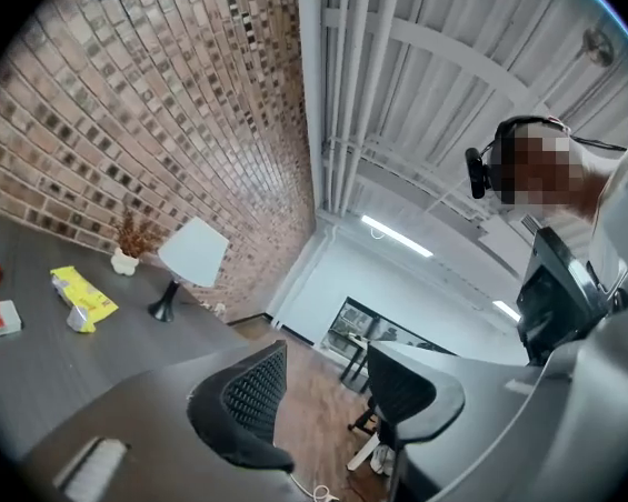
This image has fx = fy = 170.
(1) Compute the depth of point (277, 162) in camera coordinates.
Solution: around 1.40 m
(2) From this vantage point, how far off is point (400, 264)?
Solution: around 3.01 m
(3) Which is nearest the camera out of point (320, 234) and point (382, 219)?
Solution: point (382, 219)
(4) Estimate depth: point (288, 214).
Solution: around 2.20 m
(5) How much distance separates the camera from point (361, 275)?
Solution: around 3.41 m
(6) What's the length of the vector from point (277, 162) to point (288, 214)?
Solution: around 0.86 m
